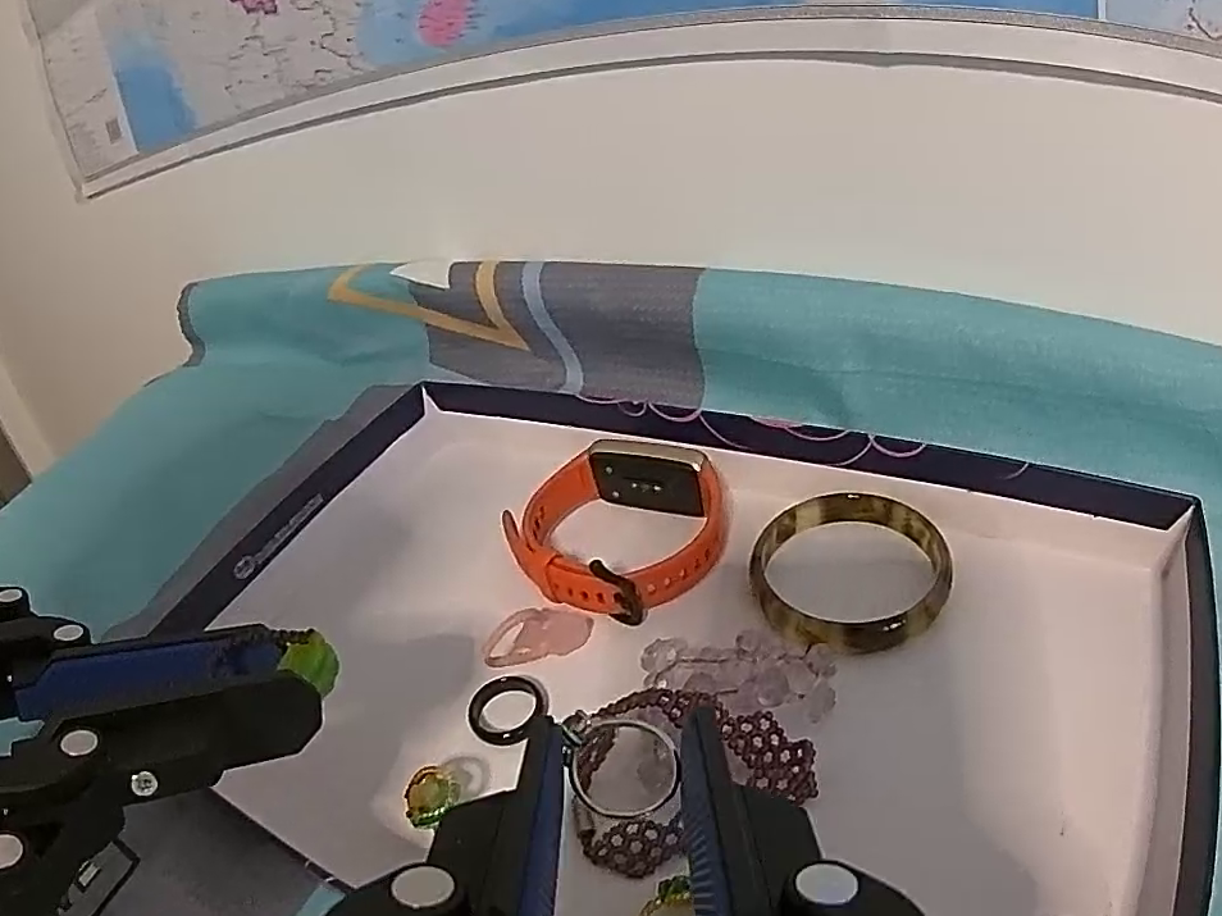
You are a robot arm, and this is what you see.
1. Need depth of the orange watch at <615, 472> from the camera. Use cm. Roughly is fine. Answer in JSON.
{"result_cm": 27}
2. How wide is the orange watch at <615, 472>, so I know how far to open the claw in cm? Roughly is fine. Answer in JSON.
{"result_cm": 7}
